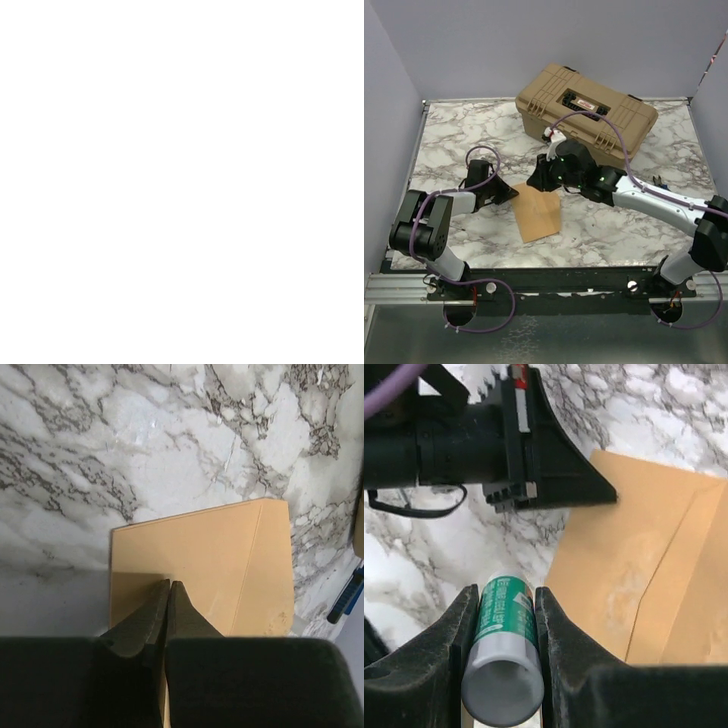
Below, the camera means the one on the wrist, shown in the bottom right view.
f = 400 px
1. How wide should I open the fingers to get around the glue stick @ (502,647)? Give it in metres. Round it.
0.02
